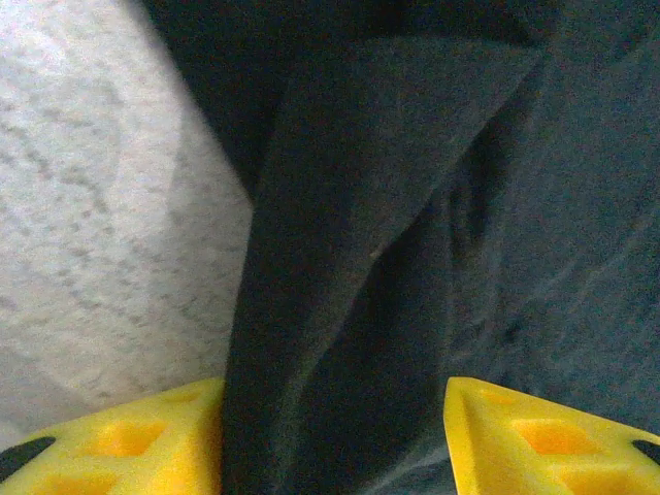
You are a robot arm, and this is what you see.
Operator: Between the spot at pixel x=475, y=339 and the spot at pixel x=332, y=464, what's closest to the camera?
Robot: Closer: the spot at pixel x=332, y=464
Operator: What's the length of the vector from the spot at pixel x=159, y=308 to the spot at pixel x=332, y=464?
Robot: ~6.1 cm
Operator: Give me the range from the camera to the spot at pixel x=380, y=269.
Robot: 11.0 cm, roughly.
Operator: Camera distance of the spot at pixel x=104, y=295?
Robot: 7.5 cm or so.
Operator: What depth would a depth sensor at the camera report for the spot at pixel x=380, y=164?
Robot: 8.8 cm, roughly.
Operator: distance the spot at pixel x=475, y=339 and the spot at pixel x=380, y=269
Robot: Around 5.6 cm, point to point.
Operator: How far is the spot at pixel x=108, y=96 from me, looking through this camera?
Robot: Estimated at 6.8 cm.
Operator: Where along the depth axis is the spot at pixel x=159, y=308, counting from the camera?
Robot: About 8.2 cm.
